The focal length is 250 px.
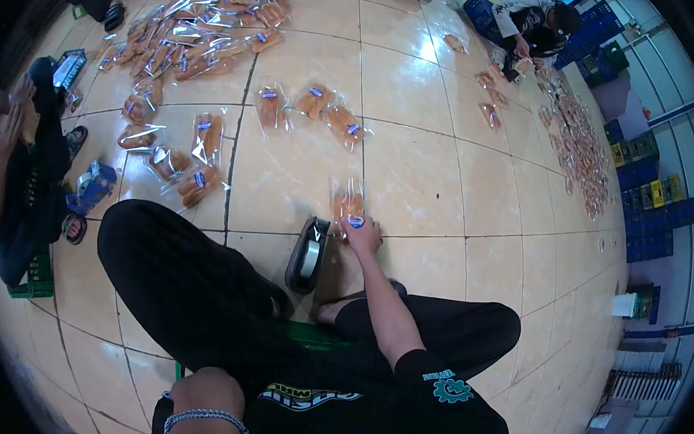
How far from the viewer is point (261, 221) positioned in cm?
66.1

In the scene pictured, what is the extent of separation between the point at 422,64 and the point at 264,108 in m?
0.752

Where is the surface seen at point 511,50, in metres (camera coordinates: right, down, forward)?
(1.032, -1.045, 1.034)

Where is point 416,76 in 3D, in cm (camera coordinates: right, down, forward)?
(29.5, -60.6, 91.2)

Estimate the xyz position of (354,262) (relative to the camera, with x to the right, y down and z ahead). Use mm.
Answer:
(21, 134, 718)

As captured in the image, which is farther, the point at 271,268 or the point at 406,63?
the point at 406,63

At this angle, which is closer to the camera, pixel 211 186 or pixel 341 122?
pixel 211 186

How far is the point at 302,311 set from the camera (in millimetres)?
659

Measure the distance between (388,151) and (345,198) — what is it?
236 mm

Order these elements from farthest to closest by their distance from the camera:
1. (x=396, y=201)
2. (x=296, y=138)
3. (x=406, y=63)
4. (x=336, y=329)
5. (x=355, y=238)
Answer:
(x=406, y=63)
(x=396, y=201)
(x=296, y=138)
(x=355, y=238)
(x=336, y=329)

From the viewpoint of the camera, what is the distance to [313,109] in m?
0.736

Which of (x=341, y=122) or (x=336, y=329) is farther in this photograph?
(x=341, y=122)

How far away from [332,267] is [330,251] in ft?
0.151

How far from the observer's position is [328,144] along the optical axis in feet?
2.435

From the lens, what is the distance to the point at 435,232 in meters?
0.816

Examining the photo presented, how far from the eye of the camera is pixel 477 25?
1.183 m

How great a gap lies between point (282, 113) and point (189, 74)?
389 millimetres

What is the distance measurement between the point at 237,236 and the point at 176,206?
20.6 cm

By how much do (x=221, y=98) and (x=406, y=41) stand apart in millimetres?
870

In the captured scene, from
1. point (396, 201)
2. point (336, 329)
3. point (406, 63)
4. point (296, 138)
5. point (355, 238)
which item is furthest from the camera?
point (406, 63)

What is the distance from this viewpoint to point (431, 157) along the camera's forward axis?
2.801 ft

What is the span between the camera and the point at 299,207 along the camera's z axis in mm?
700

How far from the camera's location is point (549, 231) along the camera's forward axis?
1.043 meters
